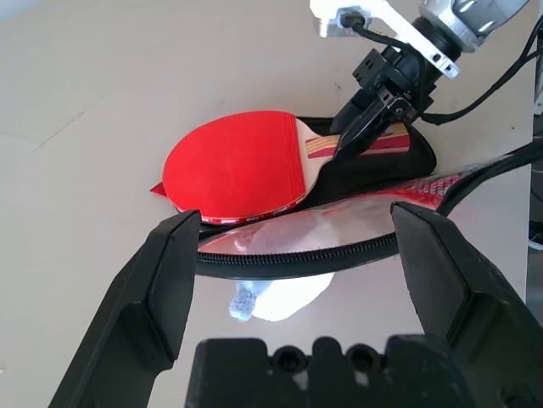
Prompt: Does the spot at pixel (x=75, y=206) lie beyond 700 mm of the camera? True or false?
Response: False.

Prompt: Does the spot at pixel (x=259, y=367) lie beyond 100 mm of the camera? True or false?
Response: False.

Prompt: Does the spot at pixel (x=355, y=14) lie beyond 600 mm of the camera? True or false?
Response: False.

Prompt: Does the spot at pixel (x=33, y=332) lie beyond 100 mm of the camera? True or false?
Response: True.

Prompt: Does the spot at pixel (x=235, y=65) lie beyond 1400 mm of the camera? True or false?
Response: False.

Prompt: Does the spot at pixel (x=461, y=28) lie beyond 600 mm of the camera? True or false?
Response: False.

